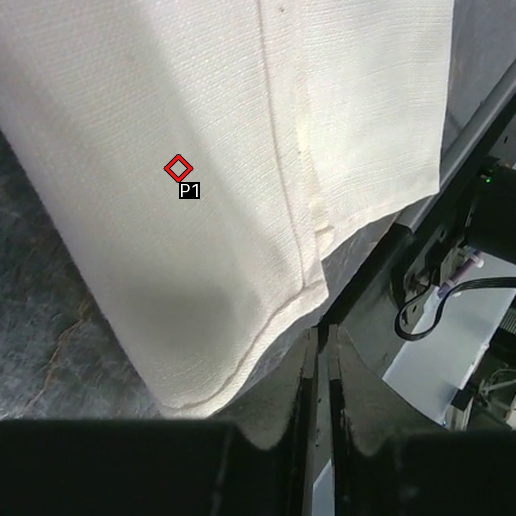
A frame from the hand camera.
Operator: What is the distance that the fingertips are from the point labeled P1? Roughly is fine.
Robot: Roughly 7 centimeters.
